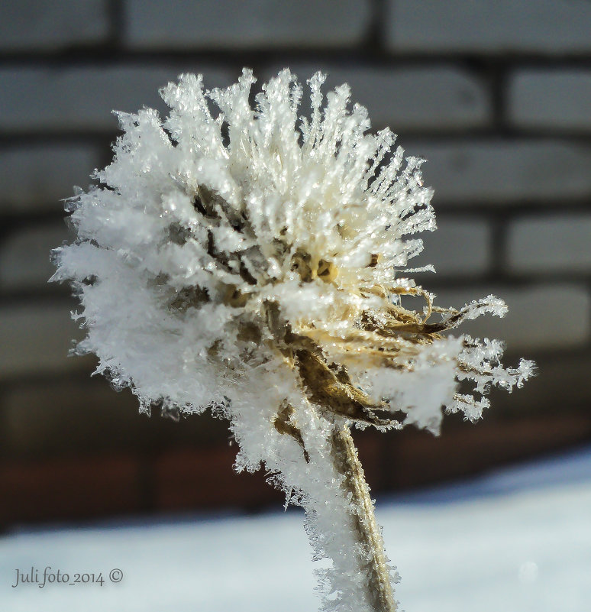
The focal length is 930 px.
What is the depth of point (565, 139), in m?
1.028
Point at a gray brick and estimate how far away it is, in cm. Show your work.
Pixel: (406, 94)
Opposite edges: (264, 71), (489, 108)
Apparent size = √((489 − 264)² + (108 − 71)²) = 228 px
Real size ≈ 23.5 cm
Distance from the camera = focal length × real size / apparent size = 930 × 23.5 / 228 = 95.9 cm
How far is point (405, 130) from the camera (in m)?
0.972
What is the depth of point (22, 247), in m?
0.915
